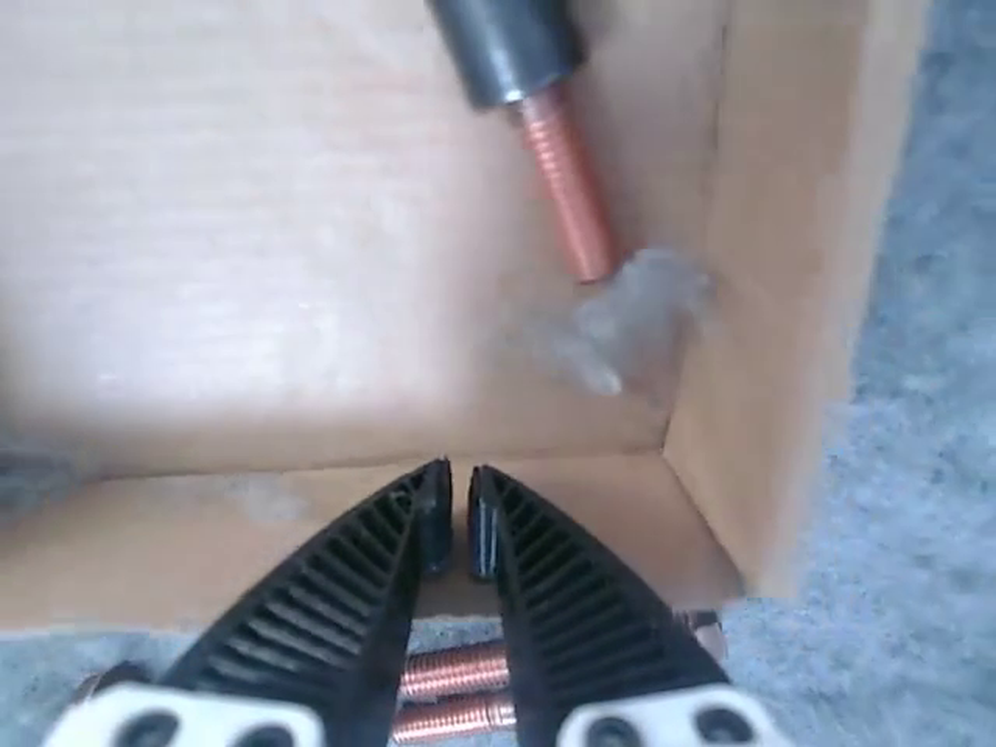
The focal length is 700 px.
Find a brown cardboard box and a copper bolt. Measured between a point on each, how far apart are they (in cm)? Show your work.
Brown cardboard box: at (277, 260), depth ~ 12.8 cm
Copper bolt: at (554, 140), depth ~ 11.2 cm
Offset across the image ~ 5.2 cm
Depth offset = 12.8 - 11.2 = 1.6 cm
Total distance = sqrt(offset across the image**2 + depth offset**2) = sqrt(5.2**2 + 1.6**2) = 5.4 cm
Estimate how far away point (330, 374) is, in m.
0.14
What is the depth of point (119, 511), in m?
0.14
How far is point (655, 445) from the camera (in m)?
0.15
